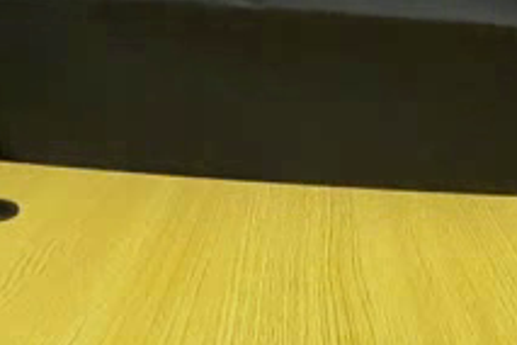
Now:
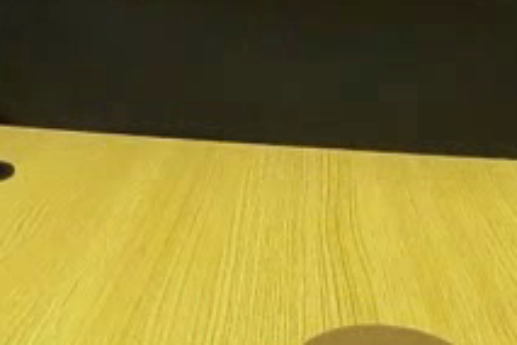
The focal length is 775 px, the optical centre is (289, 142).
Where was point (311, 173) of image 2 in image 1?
[314, 211]
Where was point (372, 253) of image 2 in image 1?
[374, 292]
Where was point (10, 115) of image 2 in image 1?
[15, 153]
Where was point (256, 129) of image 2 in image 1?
[259, 166]
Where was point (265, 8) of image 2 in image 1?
[268, 46]
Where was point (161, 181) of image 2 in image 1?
[165, 219]
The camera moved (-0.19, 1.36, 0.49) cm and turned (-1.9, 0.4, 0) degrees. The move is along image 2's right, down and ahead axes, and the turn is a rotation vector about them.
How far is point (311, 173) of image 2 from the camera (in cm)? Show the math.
In image 1: (314, 211)
Lens distortion: too large to triangulate
Estimated depth ≈ 61.5 cm
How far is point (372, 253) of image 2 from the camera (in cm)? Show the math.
In image 1: (374, 292)
Lens distortion: too large to triangulate
Estimated depth ≈ 47.1 cm
